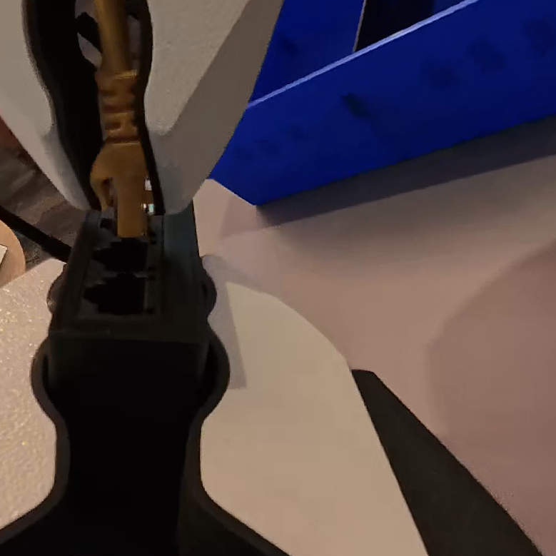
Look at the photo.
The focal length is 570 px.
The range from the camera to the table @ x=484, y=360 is 31.8 centimetres.
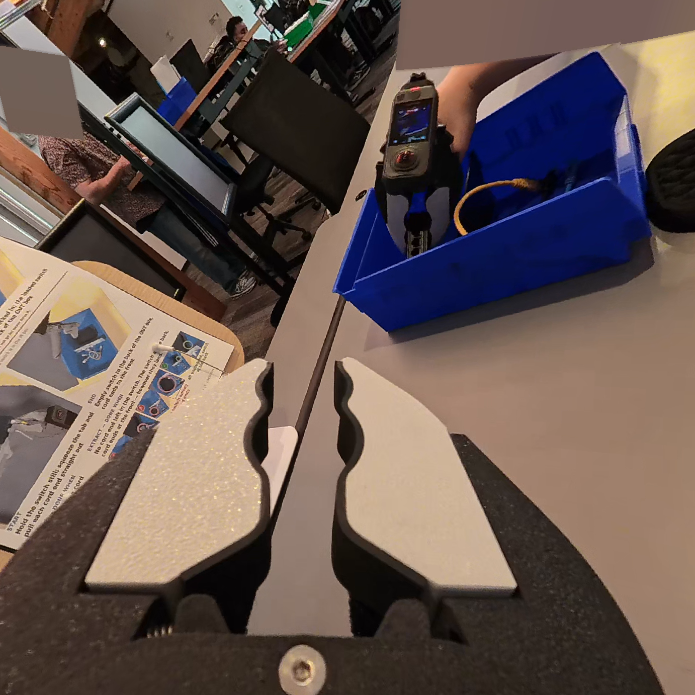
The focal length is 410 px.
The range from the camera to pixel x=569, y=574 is 6.6 centimetres.
